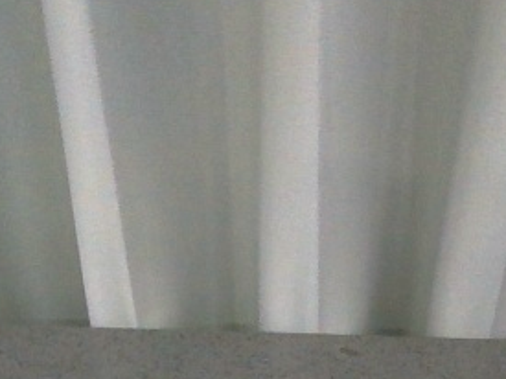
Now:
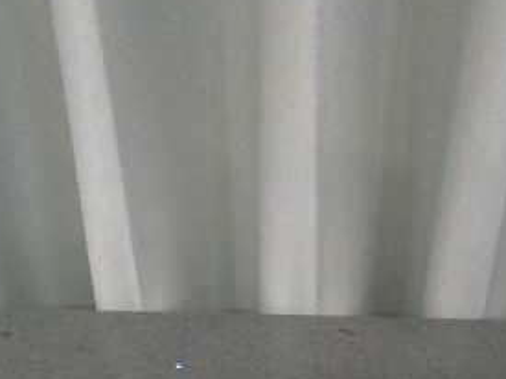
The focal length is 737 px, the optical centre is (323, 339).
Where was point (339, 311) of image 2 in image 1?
[341, 330]
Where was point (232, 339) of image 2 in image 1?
[230, 359]
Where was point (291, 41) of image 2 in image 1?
[293, 51]
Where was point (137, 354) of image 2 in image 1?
[131, 374]
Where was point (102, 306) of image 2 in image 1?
[95, 322]
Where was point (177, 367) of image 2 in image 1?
out of view
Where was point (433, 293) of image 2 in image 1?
[439, 311]
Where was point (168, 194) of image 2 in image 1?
[165, 208]
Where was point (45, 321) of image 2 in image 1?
[36, 338]
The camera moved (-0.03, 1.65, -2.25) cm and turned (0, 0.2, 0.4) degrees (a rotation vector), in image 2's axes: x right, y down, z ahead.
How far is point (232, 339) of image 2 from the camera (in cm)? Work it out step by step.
Match in image 1: (230, 359)
Lens distortion: small
Without the rotation = (230, 359) rotated by (0, -0.2, -0.4) degrees = (228, 360)
Disparity in y = 360 − 339 = 21 px
Pixels from centre = 360 − 339 = 21 px
Depth = (focal length × move down − pixels from centre × move ahead) ÷ disparity = (737 × 1.65 − 21 × (-2.25)) ÷ 21 = (1216.05 − (-47.25)) ÷ 21 = 1263.3 ÷ 21 = 60.2 cm
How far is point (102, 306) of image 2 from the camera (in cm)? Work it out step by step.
Match in image 1: (95, 322)
Lens distortion: small
Without the rotation = (95, 322) rotated by (0, -0.2, -0.4) degrees = (92, 324)
Disparity in y = 324 − 306 = 18 px
Pixels from centre = 324 − 339 = -15 px
Depth = (focal length × move down − pixels from centre × move ahead) ÷ disparity = (737 × 1.65 − (-15) × (-2.25)) ÷ 18 = (1216.05 − 33.75) ÷ 18 = 1182.3 ÷ 18 = 65.7 cm
